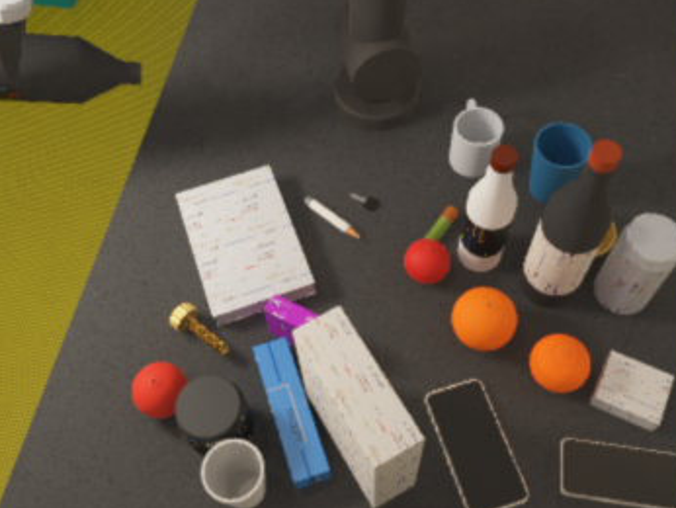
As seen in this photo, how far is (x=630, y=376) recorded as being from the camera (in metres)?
0.948

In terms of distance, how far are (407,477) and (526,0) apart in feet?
2.830

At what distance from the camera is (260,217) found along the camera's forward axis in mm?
1077

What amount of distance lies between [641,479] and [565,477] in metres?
0.089

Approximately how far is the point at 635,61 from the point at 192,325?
82.4cm

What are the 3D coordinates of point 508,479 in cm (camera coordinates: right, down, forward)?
(20.6, 27.2, 91.2)

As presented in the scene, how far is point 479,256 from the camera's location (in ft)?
3.358

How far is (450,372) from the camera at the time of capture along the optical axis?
98.9cm

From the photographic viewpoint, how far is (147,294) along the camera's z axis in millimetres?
1061

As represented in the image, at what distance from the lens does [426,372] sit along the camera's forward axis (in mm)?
990

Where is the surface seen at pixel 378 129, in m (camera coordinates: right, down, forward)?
(0.062, -0.194, 1.179)

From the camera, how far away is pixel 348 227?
3.570 feet

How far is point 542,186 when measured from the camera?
1074mm

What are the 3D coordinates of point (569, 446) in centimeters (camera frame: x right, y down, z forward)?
(28.3, 23.6, 92.9)

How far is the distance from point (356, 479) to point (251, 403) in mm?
167

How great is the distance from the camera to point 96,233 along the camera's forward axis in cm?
201.9
